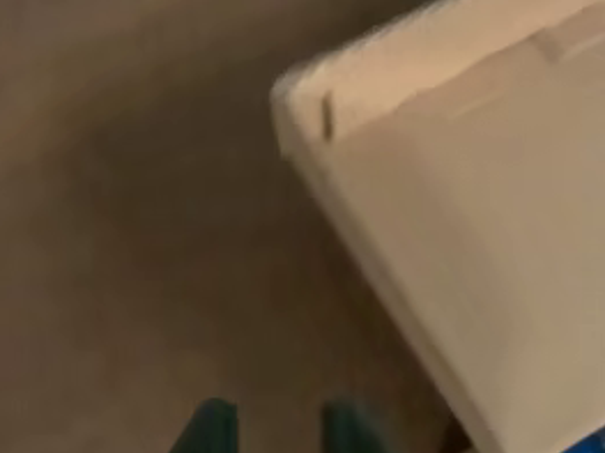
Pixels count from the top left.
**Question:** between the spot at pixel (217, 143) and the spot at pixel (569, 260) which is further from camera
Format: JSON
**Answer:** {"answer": "spot at pixel (217, 143)"}

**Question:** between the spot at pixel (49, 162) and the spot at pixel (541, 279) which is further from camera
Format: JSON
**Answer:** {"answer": "spot at pixel (49, 162)"}

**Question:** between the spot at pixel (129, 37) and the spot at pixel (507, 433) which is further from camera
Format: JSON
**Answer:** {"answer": "spot at pixel (129, 37)"}

